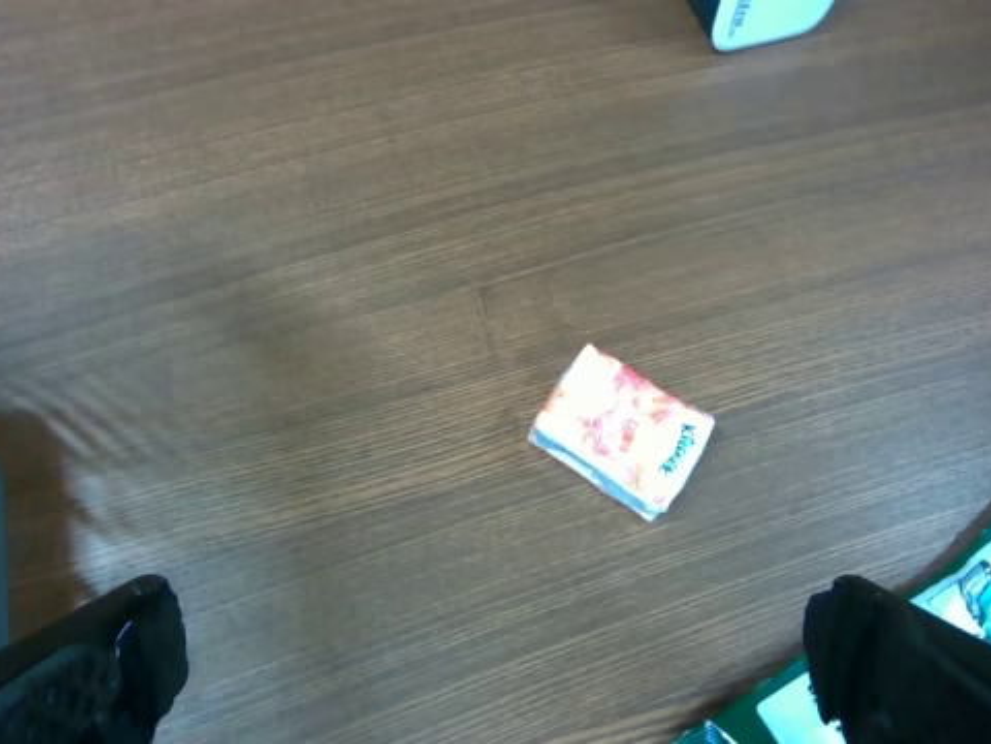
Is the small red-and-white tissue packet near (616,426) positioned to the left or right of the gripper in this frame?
right
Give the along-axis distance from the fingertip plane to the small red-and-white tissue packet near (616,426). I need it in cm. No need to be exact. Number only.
20
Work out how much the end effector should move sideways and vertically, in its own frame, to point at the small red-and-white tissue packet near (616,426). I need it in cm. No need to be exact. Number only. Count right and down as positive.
(5, 9)
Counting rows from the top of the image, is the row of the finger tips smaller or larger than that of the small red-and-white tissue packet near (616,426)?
larger
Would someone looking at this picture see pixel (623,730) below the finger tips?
yes
